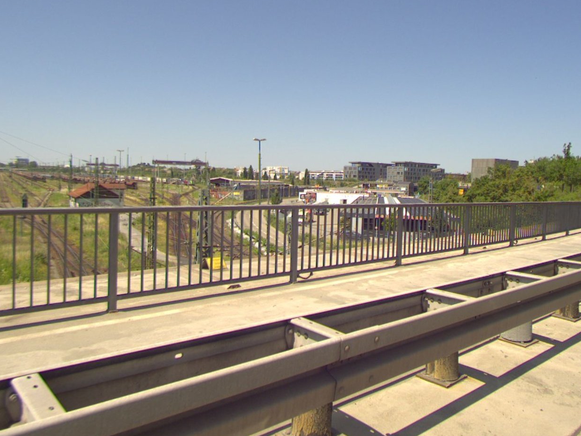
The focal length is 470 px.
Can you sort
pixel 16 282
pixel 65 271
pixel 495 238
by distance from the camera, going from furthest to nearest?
pixel 65 271 > pixel 16 282 > pixel 495 238

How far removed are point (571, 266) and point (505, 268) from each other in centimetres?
266

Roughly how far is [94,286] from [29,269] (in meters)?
7.53

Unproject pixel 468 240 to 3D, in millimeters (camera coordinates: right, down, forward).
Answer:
(4292, 512, 11334)

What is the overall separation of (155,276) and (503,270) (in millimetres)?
37520

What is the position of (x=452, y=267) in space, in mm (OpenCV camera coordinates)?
(2650, 764, 7737)

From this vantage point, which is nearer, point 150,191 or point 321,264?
point 321,264

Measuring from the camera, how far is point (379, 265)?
24.8 ft

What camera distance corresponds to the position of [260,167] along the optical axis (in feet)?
121

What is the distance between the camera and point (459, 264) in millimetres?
7983

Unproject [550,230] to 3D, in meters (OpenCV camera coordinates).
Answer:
(7.09, 0.30, 12.82)

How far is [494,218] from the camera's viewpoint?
33.1 ft

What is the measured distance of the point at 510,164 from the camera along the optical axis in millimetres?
78214

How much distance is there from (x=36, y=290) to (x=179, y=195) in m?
29.3

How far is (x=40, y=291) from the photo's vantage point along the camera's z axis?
35394 mm

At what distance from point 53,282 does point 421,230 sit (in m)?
36.8

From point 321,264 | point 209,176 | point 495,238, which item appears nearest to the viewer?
point 321,264

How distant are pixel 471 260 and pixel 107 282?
39.8 meters

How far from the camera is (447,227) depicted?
862 cm

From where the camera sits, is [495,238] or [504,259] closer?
[504,259]

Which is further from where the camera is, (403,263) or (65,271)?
(65,271)

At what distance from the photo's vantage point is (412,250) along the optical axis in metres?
8.88

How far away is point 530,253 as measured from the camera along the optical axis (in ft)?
31.3
